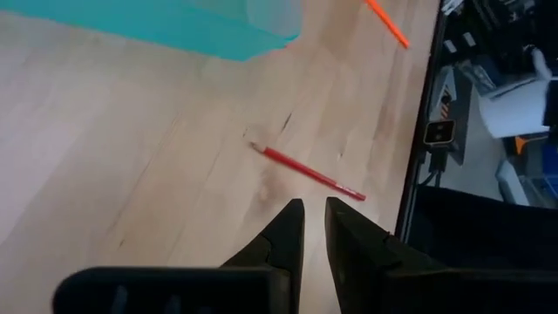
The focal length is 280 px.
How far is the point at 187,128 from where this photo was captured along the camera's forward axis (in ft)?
0.78

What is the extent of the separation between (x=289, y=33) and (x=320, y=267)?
24.1cm

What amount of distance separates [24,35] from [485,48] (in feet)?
2.96

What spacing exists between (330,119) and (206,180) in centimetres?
17.4

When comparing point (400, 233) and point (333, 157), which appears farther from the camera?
point (400, 233)

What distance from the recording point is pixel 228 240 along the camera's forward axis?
0.823 ft

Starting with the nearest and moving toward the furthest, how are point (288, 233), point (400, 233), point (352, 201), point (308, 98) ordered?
point (288, 233), point (308, 98), point (352, 201), point (400, 233)

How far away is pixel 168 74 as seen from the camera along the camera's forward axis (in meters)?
0.23

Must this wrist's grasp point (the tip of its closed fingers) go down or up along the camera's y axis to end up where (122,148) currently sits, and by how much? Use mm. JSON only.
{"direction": "up", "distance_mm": 27}

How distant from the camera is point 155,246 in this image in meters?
0.21

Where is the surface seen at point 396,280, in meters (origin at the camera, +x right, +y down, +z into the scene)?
(0.020, 0.021, 0.049)

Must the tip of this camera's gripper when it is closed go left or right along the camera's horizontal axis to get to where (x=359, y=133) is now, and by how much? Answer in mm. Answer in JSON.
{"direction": "right", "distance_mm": 94}

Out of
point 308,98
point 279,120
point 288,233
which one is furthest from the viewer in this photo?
point 308,98

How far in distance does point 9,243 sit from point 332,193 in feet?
0.92

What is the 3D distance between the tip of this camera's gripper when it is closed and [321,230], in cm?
22.0

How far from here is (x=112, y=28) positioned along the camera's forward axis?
0.658 ft

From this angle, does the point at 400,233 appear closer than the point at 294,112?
No

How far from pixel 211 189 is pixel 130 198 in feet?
0.21

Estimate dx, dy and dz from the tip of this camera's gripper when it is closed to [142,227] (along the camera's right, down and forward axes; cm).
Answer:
(-11.4, 3.1, 10.1)

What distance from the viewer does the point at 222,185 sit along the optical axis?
0.25 m

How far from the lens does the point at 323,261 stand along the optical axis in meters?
0.32

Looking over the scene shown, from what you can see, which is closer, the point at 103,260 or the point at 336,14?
the point at 103,260

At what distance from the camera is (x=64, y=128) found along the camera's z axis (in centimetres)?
18.7

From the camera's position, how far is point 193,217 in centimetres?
23.4

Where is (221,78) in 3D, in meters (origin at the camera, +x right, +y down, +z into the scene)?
(-0.055, -0.075, 0.262)

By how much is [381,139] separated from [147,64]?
31.4cm

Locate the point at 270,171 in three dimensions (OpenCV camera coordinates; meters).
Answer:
(-0.011, 0.012, 0.285)
